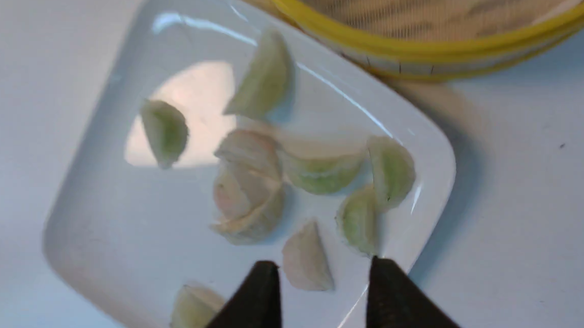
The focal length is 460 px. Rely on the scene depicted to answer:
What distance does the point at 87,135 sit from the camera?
1.081 feet

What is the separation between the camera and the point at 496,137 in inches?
10.75

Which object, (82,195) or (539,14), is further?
(82,195)

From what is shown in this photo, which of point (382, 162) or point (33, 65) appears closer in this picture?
point (382, 162)

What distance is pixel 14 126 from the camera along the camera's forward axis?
34.6 cm

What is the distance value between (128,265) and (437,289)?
214 millimetres

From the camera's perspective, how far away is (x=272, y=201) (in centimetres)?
29.6

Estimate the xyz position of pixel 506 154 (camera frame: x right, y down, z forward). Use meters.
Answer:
(0.128, -0.006, 0.273)

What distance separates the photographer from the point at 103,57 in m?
0.324

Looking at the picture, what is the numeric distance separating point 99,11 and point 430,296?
289 millimetres

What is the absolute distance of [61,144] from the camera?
1.113ft

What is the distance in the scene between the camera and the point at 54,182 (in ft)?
1.130

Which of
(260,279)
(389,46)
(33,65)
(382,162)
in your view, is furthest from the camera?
(33,65)

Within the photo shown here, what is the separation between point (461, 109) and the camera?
0.276 m

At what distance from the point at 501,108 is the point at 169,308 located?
258 mm

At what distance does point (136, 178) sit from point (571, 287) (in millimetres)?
289

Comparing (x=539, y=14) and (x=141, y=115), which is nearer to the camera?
(x=539, y=14)

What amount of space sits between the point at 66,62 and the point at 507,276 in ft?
1.069

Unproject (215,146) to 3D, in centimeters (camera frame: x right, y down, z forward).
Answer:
(-5.1, -1.1, 30.8)

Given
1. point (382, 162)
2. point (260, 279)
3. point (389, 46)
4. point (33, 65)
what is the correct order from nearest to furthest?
point (260, 279), point (389, 46), point (382, 162), point (33, 65)

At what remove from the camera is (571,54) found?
10.18 inches

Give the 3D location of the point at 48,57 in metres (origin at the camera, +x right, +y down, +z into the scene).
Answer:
(-0.171, -0.075, 0.333)

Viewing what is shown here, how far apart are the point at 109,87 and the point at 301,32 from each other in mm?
140
